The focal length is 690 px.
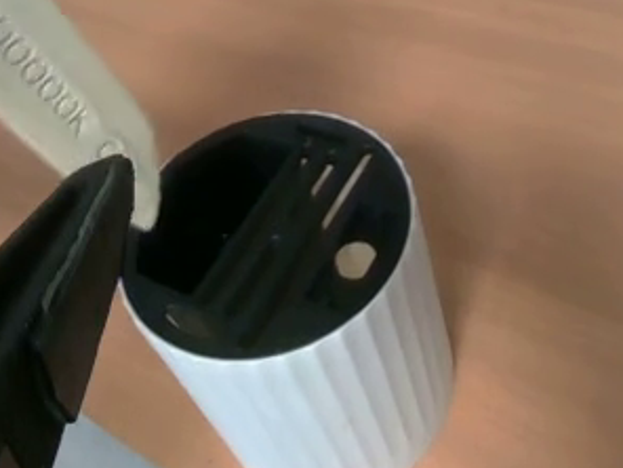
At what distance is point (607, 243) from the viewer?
516 millimetres

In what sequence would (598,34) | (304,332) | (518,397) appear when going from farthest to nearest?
(598,34) → (518,397) → (304,332)

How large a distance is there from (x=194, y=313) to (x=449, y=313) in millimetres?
254

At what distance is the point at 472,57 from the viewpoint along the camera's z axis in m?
0.674

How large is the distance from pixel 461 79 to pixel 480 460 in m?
0.362

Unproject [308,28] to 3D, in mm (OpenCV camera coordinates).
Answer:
(-3, -228, 760)

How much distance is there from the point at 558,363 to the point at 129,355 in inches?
12.38

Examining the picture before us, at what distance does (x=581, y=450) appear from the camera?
43.7 centimetres

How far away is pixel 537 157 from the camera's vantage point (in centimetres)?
57.9

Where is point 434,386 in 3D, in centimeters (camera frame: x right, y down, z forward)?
(7.3, 9.0, 41.5)

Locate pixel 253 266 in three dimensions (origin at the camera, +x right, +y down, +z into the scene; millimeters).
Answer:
(-26, 15, 325)

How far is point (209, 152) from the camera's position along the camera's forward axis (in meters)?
0.365

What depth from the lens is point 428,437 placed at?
1.444 feet

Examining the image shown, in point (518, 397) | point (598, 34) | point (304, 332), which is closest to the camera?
point (304, 332)

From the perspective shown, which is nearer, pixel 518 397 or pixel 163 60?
pixel 518 397

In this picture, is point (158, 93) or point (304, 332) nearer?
point (304, 332)

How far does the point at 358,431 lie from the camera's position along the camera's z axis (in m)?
0.362

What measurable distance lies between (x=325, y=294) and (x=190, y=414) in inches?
9.46

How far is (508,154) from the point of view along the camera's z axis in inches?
23.16

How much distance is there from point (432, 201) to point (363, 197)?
25.0 centimetres

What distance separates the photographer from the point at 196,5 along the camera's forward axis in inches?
32.94

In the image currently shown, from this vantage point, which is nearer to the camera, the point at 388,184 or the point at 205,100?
the point at 388,184

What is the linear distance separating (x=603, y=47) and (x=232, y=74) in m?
0.376
